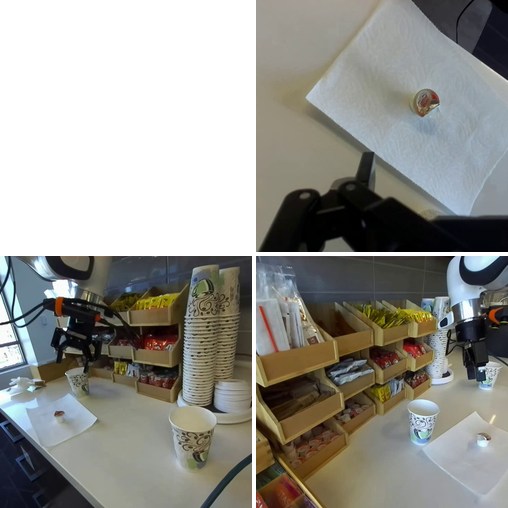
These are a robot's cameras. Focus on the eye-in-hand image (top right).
The coffee creamer tub near x=425, y=103 and the paper towel near x=395, y=59 are 68 mm apart.
The coffee creamer tub near x=425, y=103 is roughly 36 mm across.
In this image, the depth of the paper towel near x=395, y=59 is roughly 324 mm.
